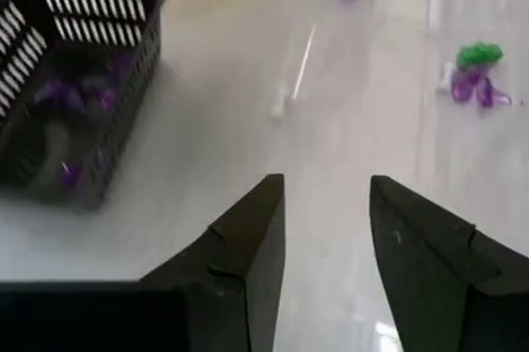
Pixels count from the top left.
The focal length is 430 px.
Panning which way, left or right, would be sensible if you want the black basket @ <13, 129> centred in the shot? left
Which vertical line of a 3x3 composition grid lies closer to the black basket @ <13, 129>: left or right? left
